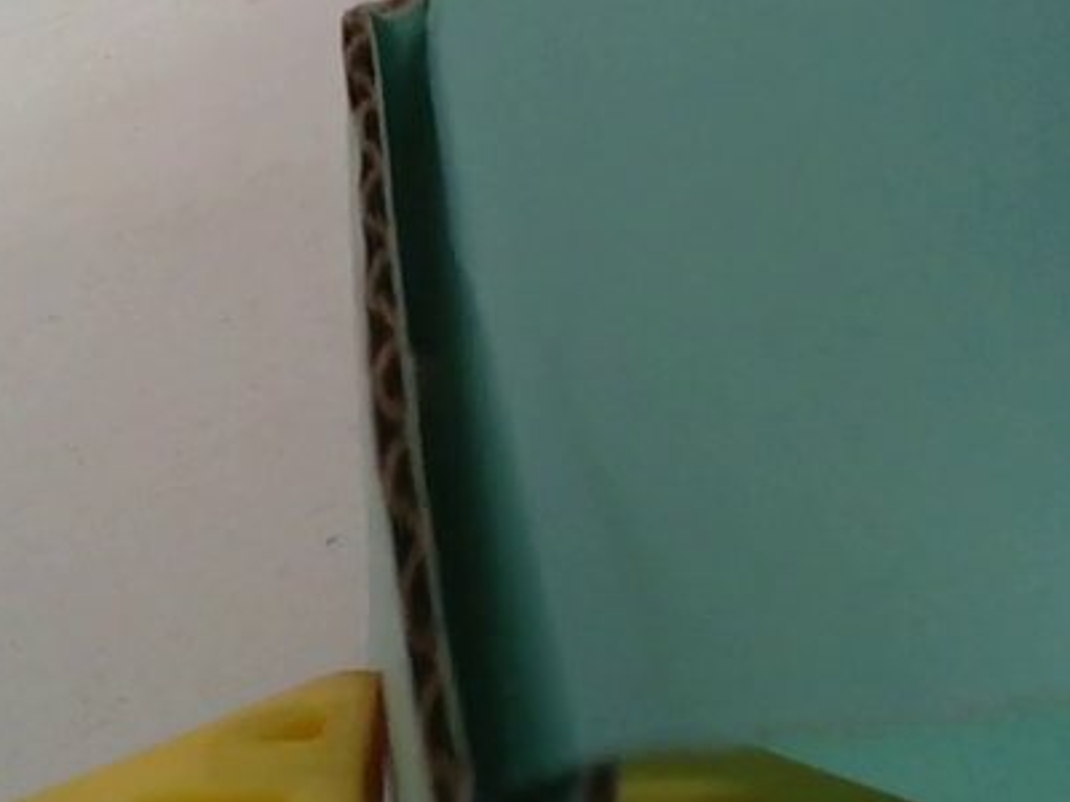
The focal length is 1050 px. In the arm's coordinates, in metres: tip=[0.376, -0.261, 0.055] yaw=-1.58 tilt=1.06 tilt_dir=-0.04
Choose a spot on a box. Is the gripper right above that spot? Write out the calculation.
Box: pixel (838, 311)
Going straight down, the gripper lands at: (466, 725)
Error right in the picture ≈ 0.021 m
Error up in the picture ≈ 0.014 m
Picture right, in the arm's axes = (cos(yaw), sin(yaw)) = (cos(-1.58), sin(-1.58)) = (-0.009, -1.000)
Picture up, in the arm's axes = (-sin(yaw), cos(yaw)) = (1.000, -0.009)
Move = error right * picture right + error up * picture up = 0.021 * (-0.009, -1.000) + 0.014 * (1.000, -0.009) = (0.014, -0.021) m
Goal = tip + move = (0.376, -0.261) + (0.014, -0.021) = (0.390, -0.282) m
Length of the move = sqrt(0.014^2 + (-0.021)^2) = 0.025 m
Lined up (within 0.02 m)? 0.025 >= 0.02, so no
